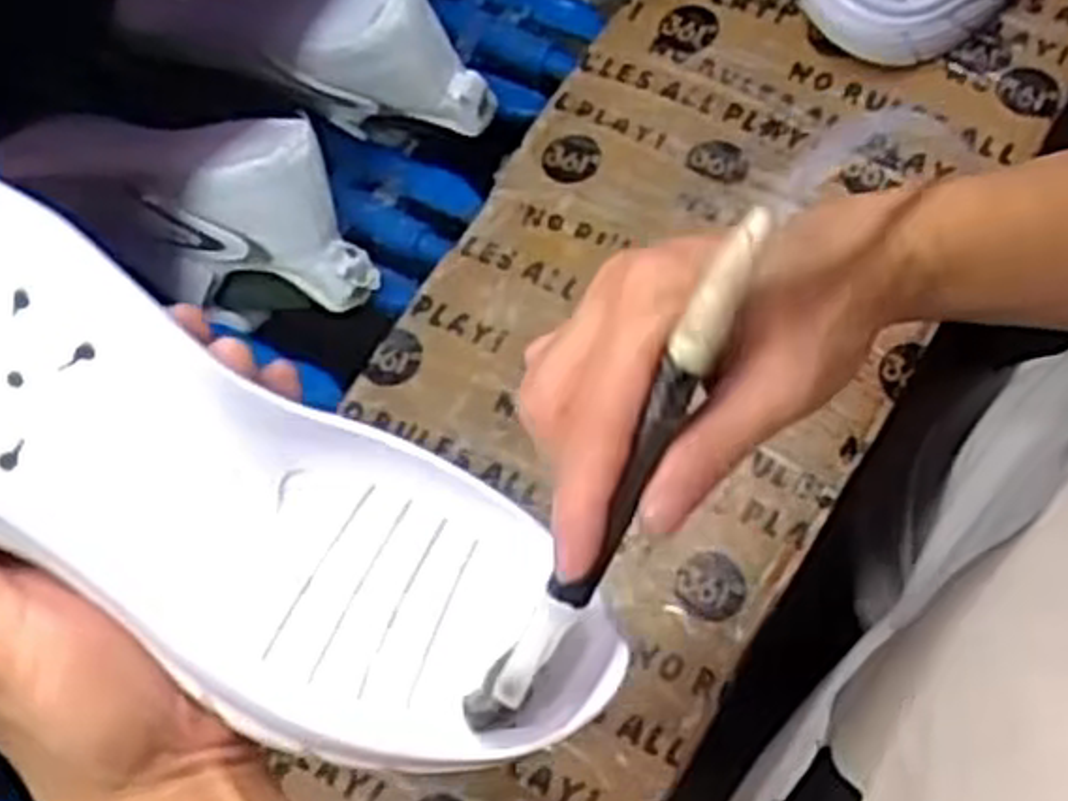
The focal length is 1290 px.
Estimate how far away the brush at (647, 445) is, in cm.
38.9
